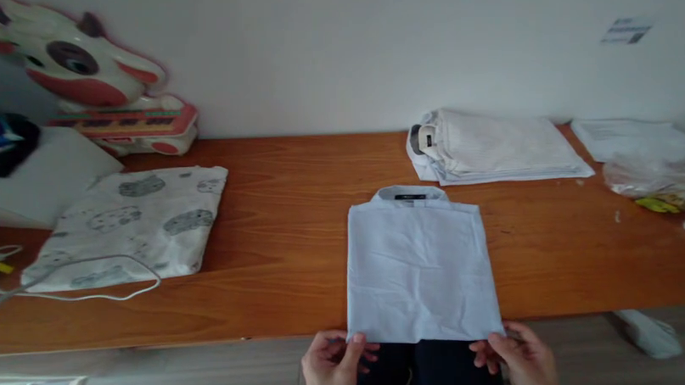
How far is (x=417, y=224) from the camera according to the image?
0.451m

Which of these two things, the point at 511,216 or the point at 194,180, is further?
the point at 194,180

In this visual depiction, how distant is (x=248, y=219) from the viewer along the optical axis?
52.1 centimetres

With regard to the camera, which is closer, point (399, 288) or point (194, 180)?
point (399, 288)

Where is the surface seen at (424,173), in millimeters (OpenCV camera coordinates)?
(181, -53, 577)

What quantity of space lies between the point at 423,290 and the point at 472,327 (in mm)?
90

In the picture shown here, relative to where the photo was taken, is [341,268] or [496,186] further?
[496,186]

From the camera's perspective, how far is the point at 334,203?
1.764 ft

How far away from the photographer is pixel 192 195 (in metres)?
0.563

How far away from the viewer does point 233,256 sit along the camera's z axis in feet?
1.531

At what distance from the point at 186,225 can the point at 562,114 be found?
94.7 centimetres

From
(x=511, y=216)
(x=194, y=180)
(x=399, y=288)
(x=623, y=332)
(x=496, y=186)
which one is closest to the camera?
(x=399, y=288)

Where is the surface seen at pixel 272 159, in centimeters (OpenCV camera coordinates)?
(-15.7, -9.6, 65.7)

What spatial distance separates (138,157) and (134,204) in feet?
0.718

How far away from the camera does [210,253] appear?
475 millimetres

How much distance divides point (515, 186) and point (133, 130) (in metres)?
0.802

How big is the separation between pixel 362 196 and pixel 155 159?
51.2 cm

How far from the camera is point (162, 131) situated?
620 millimetres

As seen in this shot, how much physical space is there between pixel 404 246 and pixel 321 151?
0.375m

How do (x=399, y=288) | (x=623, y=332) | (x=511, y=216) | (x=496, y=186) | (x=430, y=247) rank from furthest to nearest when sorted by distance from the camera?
(x=623, y=332), (x=496, y=186), (x=511, y=216), (x=430, y=247), (x=399, y=288)

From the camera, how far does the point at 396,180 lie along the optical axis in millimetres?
574

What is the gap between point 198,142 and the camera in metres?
0.748

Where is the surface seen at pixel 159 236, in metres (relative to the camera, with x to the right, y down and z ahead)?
(-0.318, 0.107, 0.493)
